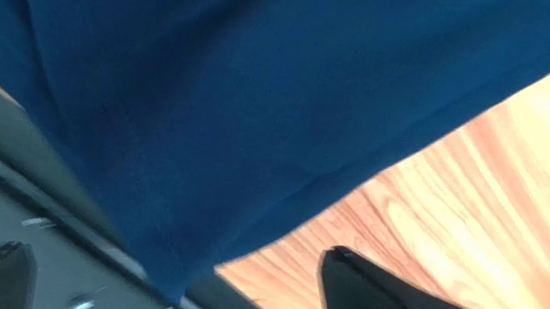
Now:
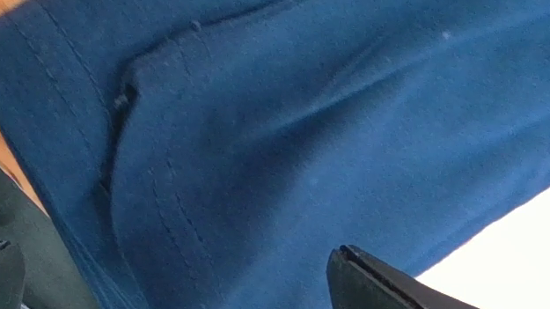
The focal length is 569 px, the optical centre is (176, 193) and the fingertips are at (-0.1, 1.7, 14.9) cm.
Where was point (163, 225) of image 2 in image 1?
[101, 105]
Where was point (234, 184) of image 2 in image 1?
[158, 70]
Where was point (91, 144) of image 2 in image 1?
[21, 47]
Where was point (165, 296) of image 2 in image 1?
[102, 163]
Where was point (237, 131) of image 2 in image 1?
[144, 25]
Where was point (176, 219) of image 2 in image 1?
[109, 101]
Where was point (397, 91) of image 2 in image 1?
out of view
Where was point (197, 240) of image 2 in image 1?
[127, 119]
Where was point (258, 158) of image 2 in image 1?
[177, 42]
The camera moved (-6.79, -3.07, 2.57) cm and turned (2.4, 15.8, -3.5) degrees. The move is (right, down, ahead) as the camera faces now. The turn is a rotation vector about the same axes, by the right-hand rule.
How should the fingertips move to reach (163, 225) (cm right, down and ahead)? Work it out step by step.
Same point in image 1: (101, 105)
Lens distortion: small
Corrected for the turn = (101, 105) rotated by (-2.4, -15.8, 3.5) degrees = (-63, 114)
Shift in x = -63 - 163 = -226 px
Pixels from centre = -63 - 176 = -239 px
Depth = (focal length · move right - pixels from centre · move ahead) / shift = (569 · (-6.79) - (-239) · 2.57) / (-226) = (-3863.51 - (-614.23)) / (-226) = -3249.28 / (-226) = 14.4 cm
Right of the camera = (x - centre x) · depth / focal length = (163 - 176) · 14.4 / 569 = -0.3 cm
Down from the camera = (y - centre y) · depth / focal length = (225 - 193) · 14.4 / 569 = 0.8 cm
From the fingertips = (right, down, depth) - fingertips = (-0.3, 0.8, 14.4) - (-0.1, 1.7, 14.9) = (-0.2, -0.9, -0.5) cm
Between the fingers? maybe
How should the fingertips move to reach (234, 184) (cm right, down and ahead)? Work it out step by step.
Same point in image 1: (158, 70)
Lens distortion: small
Corrected for the turn = (158, 70) rotated by (-2.4, -15.8, 3.5) degrees = (4, 84)
Shift in x = 4 - 234 = -230 px
Pixels from centre = 4 - 176 = -172 px
Depth = (focal length · move right - pixels from centre · move ahead) / shift = (569 · (-6.79) - (-172) · 2.57) / (-230) = (-3863.51 - (-442.04)) / (-230) = -3421.47 / (-230) = 14.9 cm
Right of the camera = (x - centre x) · depth / focal length = (234 - 176) · 14.9 / 569 = 1.5 cm
Down from the camera = (y - centre y) · depth / focal length = (184 - 193) · 14.9 / 569 = -0.2 cm
From the fingertips = (right, down, depth) - fingertips = (1.5, -0.2, 14.9) - (-0.1, 1.7, 14.9) = (1.6, -1.9, 0.0) cm
Between the fingers? maybe
